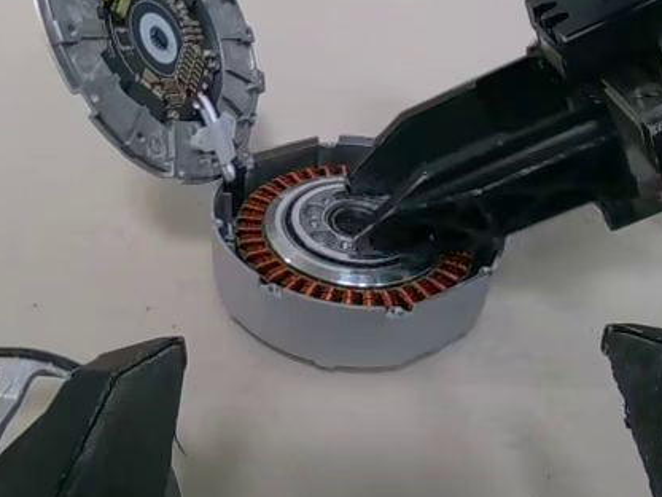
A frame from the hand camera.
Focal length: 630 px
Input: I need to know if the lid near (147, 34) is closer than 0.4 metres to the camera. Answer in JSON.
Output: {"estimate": true}
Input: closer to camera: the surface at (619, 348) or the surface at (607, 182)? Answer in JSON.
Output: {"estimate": "surface at (619, 348)"}
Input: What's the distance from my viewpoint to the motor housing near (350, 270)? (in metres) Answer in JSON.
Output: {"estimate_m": 0.171}
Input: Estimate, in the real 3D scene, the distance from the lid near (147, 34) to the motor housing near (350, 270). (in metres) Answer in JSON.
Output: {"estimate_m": 0.087}
